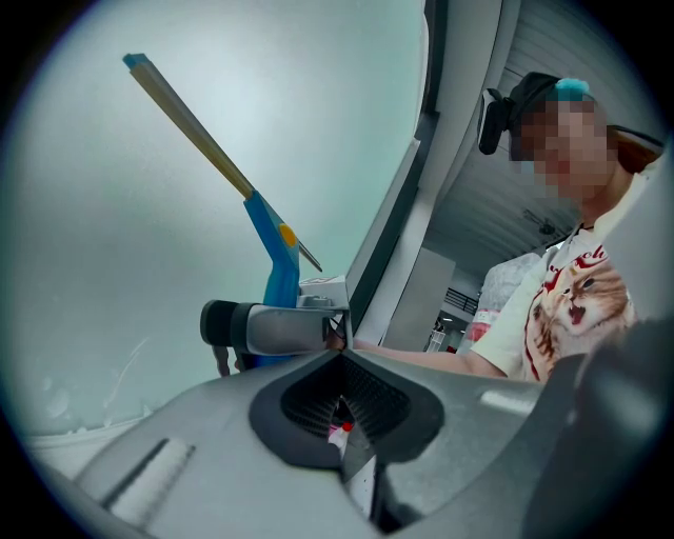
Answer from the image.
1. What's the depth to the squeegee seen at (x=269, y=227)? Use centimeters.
about 12.4 cm
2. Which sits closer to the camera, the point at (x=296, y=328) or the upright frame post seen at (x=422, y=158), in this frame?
the point at (x=296, y=328)
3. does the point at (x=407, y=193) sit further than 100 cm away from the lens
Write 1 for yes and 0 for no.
0
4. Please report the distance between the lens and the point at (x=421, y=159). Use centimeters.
about 76.2 cm
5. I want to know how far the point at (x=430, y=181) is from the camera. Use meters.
about 1.521 m
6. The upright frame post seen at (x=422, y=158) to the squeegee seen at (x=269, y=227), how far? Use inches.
about 41.7 in
